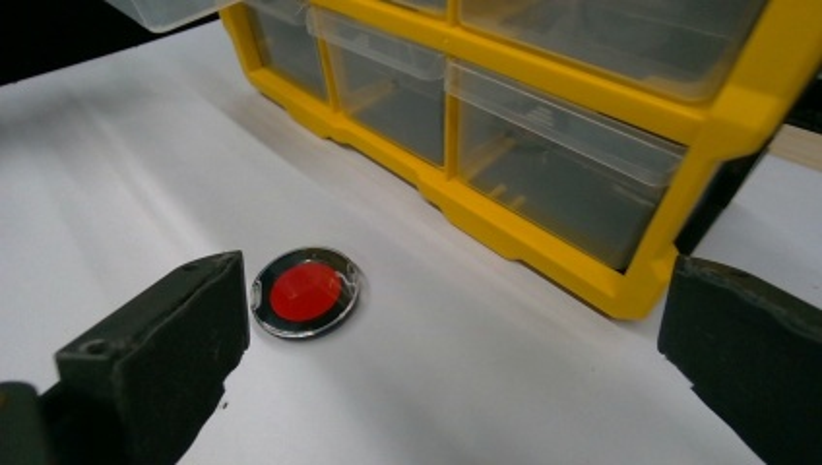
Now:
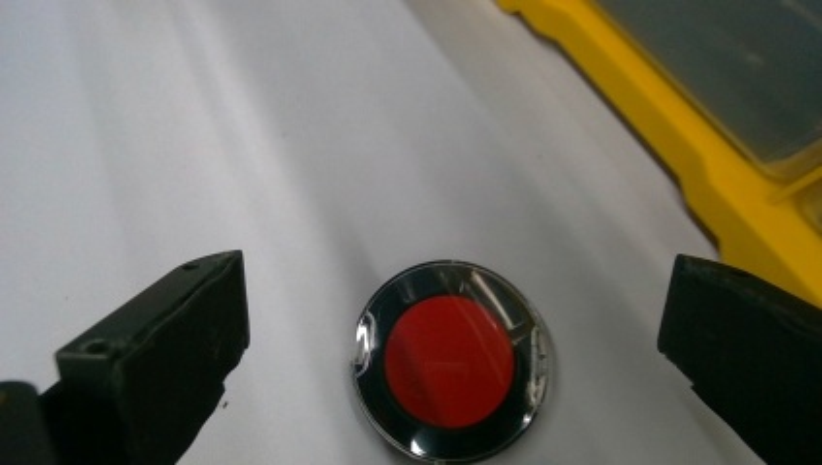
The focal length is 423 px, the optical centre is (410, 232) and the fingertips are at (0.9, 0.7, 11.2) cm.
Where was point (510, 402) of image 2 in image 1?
[340, 298]
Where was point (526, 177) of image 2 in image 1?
[342, 207]
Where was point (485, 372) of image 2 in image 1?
[325, 291]
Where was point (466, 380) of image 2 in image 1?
[315, 295]
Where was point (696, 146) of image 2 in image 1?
[411, 166]
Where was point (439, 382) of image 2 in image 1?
[301, 300]
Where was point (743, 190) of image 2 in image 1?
[435, 179]
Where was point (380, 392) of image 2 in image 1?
[269, 315]
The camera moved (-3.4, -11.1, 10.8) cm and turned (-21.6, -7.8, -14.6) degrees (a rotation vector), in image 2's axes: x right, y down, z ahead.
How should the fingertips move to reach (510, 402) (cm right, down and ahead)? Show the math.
Match in image 1: (340, 298)
Lens distortion: small
With the camera's turn undone = (340, 298) rotated by (21.6, 7.8, 14.6) degrees = (404, 125)
Disparity in y = 125 − 402 = -277 px
Pixels from centre = 125 − 232 = -107 px
Depth = (focal length × move down − pixels from centre × move ahead) ÷ disparity = (423 × (-11.1) − (-107) × 10.8) ÷ (-277) = (-4695.3 − (-1155.6)) ÷ (-277) = -3539.7 ÷ (-277) = 12.8 cm
Right of the camera = (x − centre x) × depth ÷ focal length = (510 − 410) × 12.8 ÷ 423 = 3.0 cm
Down from the camera = (y − centre y) × depth ÷ focal length = (402 − 232) × 12.8 ÷ 423 = 5.1 cm
Offset = (right, down, depth) − fingertips = (3.0, 5.1, 12.8) − (0.9, 0.7, 11.2) = (2.1, 4.4, 1.6) cm
Between the fingers? no
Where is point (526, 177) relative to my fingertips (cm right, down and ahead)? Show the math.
Match in image 1: (342, 207)
Lens distortion: small
With the camera's turn undone = (342, 207) rotated by (21.6, 7.8, 14.6) degrees = (427, 27)
Disparity in y = 27 − 177 = -150 px
Pixels from centre = 27 − 232 = -205 px
Depth = (focal length × move down − pixels from centre × move ahead) ÷ disparity = (423 × (-11.1) − (-205) × 10.8) ÷ (-150) = (-4695.3 − (-2214)) ÷ (-150) = -2481.3 ÷ (-150) = 16.5 cm
Right of the camera = (x − centre x) × depth ÷ focal length = (526 − 410) × 16.5 ÷ 423 = 4.5 cm
Down from the camera = (y − centre y) × depth ÷ focal length = (177 − 232) × 16.5 ÷ 423 = -2.1 cm
Offset = (right, down, depth) − fingertips = (4.5, -2.1, 16.5) − (0.9, 0.7, 11.2) = (3.6, -2.8, 5.3) cm
Between the fingers? no
